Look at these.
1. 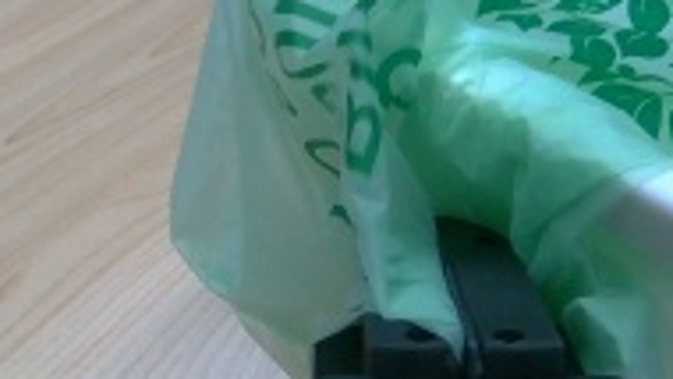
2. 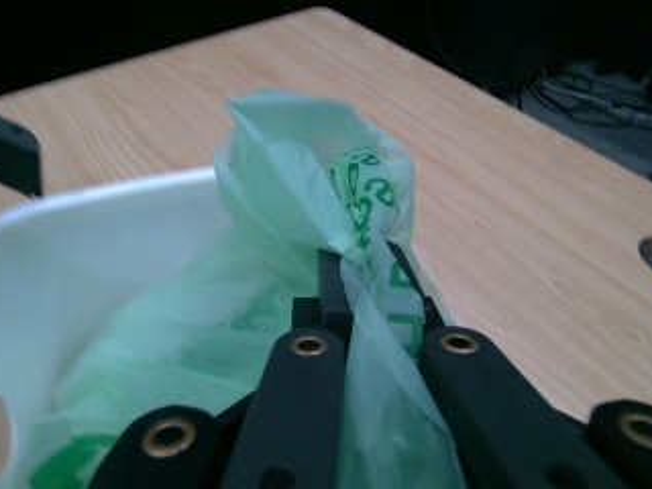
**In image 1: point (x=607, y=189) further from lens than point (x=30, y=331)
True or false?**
false

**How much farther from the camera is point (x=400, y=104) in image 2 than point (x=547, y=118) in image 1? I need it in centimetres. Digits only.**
39.1

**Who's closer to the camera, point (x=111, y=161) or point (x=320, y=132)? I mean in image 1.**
point (x=320, y=132)

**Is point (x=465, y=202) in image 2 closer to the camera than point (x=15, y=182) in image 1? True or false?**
false

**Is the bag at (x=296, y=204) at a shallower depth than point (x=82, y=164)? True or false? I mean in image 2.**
true

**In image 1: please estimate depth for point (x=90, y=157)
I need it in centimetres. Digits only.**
31.1

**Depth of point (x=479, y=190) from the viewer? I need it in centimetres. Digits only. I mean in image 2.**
40.3

